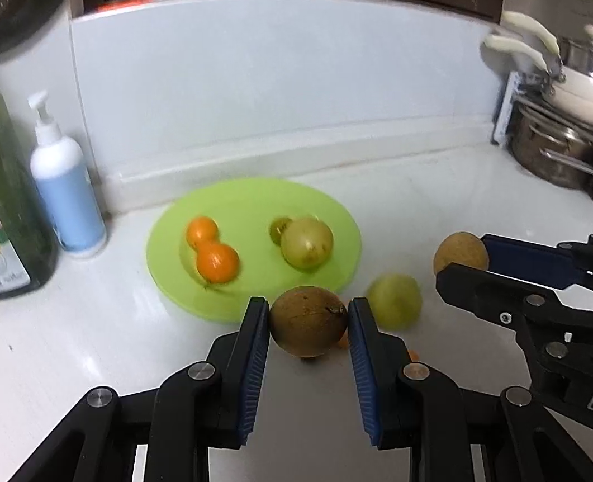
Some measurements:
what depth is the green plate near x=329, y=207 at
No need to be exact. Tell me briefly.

The green plate near x=329, y=207 sits about 40 centimetres away.

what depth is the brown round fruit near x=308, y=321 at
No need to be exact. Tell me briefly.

The brown round fruit near x=308, y=321 sits about 11 centimetres away.

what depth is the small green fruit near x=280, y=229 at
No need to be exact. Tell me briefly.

The small green fruit near x=280, y=229 sits about 35 centimetres away.

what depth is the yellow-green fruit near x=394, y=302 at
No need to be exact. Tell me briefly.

The yellow-green fruit near x=394, y=302 sits about 27 centimetres away.

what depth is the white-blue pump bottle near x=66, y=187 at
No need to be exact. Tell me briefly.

The white-blue pump bottle near x=66, y=187 sits about 28 centimetres away.

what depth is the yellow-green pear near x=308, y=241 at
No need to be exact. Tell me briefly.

The yellow-green pear near x=308, y=241 sits about 31 centimetres away.

